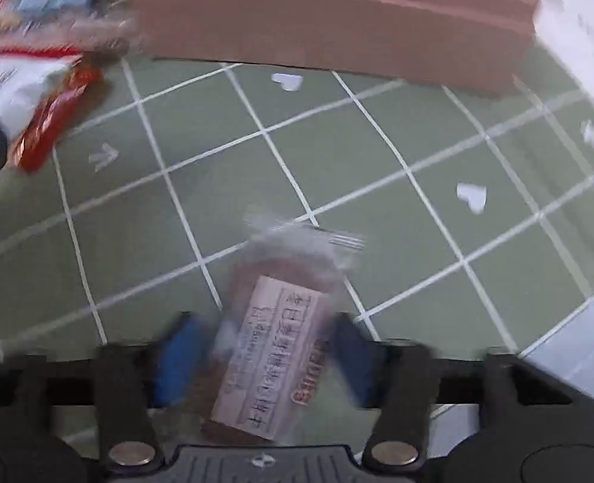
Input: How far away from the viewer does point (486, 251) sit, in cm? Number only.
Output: 18.7
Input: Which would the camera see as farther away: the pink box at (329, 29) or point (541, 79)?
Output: point (541, 79)
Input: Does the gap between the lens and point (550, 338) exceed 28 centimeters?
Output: no
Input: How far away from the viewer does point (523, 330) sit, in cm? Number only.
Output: 17.4
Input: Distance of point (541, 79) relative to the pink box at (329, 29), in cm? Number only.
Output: 13.9
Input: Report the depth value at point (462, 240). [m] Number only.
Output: 0.189
